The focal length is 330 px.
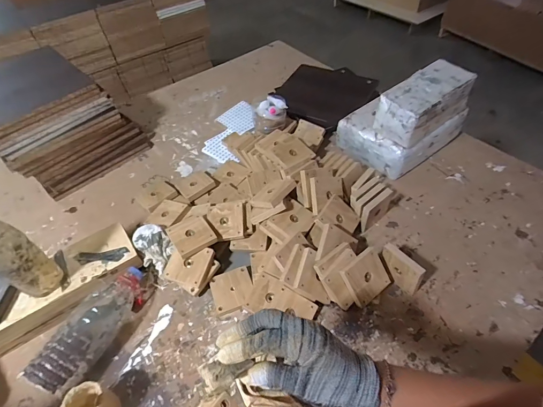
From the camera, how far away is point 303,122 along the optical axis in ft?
3.199

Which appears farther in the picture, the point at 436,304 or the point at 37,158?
the point at 37,158

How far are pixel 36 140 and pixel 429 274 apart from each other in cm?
94.7

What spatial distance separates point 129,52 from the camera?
5.837ft

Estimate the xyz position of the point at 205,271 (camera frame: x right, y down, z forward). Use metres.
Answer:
(-0.136, 0.140, 0.679)

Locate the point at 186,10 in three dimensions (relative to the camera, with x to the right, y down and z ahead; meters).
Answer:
(-0.467, -1.058, 1.836)

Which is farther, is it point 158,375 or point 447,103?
point 447,103

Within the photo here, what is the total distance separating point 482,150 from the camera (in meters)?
0.948

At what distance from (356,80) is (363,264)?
2.569 feet

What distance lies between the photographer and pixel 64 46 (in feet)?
5.201

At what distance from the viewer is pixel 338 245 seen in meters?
0.666

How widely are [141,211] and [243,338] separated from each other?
0.598m

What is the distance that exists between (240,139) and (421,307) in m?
0.628

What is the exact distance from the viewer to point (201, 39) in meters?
1.992

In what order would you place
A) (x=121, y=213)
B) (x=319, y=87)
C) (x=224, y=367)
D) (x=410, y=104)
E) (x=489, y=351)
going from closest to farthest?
(x=224, y=367), (x=489, y=351), (x=410, y=104), (x=121, y=213), (x=319, y=87)

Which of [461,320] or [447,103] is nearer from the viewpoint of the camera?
[461,320]

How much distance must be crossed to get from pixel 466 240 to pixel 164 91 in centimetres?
103.5

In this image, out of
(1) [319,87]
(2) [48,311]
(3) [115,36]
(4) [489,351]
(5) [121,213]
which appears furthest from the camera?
(3) [115,36]

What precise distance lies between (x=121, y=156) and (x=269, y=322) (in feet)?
2.606

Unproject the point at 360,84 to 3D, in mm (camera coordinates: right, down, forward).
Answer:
(312, -416, 1160)

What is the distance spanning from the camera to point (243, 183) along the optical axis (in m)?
0.864

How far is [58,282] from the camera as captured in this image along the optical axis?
0.632 m

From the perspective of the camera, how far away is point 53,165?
2.754 ft
